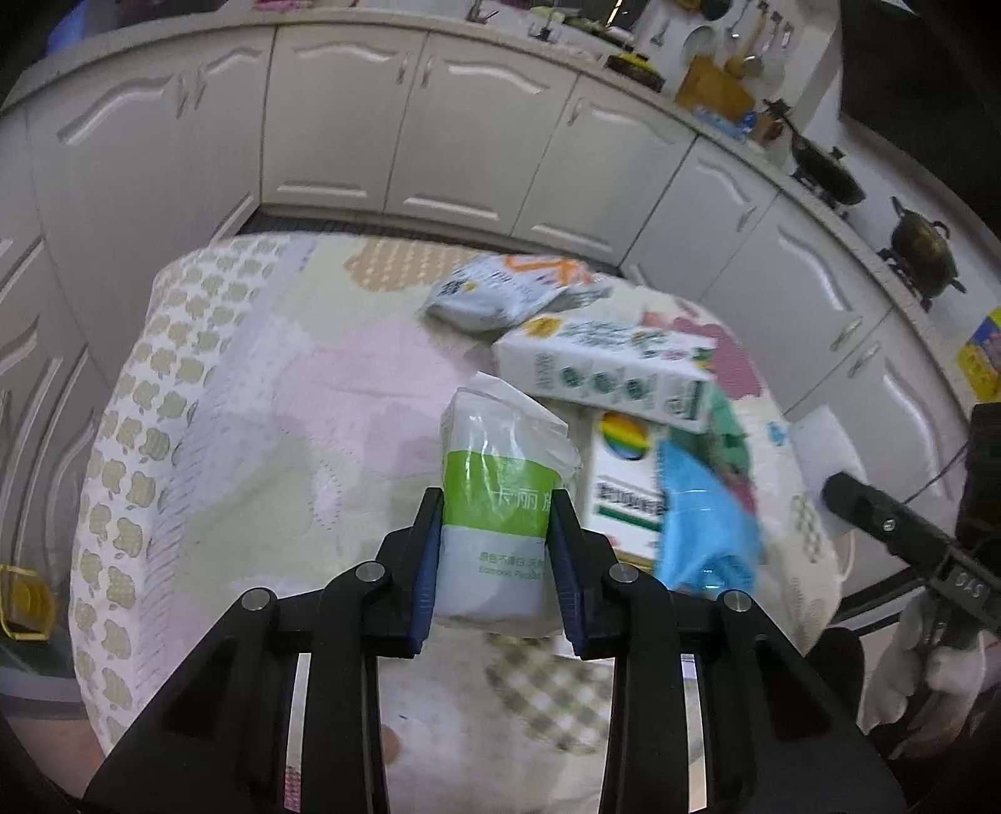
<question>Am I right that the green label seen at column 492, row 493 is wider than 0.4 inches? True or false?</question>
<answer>true</answer>
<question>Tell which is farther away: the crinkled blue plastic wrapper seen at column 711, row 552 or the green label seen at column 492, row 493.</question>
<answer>That would be the crinkled blue plastic wrapper.</answer>
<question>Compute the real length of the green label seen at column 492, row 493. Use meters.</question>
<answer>It's 0.031 meters long.</answer>
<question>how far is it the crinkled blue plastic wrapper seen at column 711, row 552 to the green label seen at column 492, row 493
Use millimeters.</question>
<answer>Estimated: 128 millimeters.</answer>
